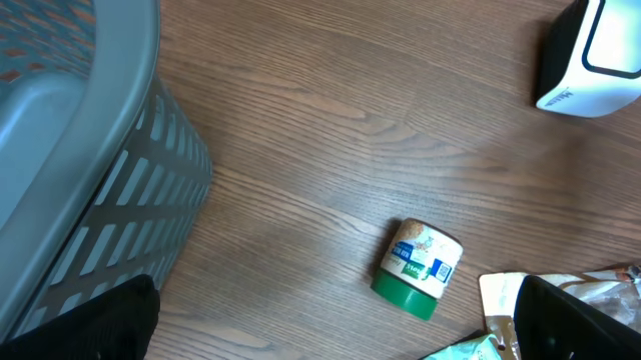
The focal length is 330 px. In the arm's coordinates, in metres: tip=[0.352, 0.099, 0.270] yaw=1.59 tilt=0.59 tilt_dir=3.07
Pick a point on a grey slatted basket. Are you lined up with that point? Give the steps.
Grey slatted basket: pixel (71, 150)
Going straight down, the gripper lands at: (305, 243)
Error right in the picture ≈ -0.077 m
Error up in the picture ≈ 0.043 m
Picture right, in the arm's axes = (cos(yaw), sin(yaw)) = (cos(1.59), sin(1.59)) = (-0.019, 1.000)
Picture up, in the arm's axes = (-sin(yaw), cos(yaw)) = (-1.000, -0.019)
Move = error right × picture right + error up × picture up = -0.077 × (-0.019, 1.000) + 0.043 × (-1.000, -0.019) = (-0.042, -0.078) m
New position = tip + move = (0.352, 0.099) + (-0.042, -0.078) = (0.310, 0.021) m
Distance to move = √((-0.042)² + (-0.078)²) = 0.089 m
Lined up (within 0.02 m)? 0.089 ≥ 0.02, so no
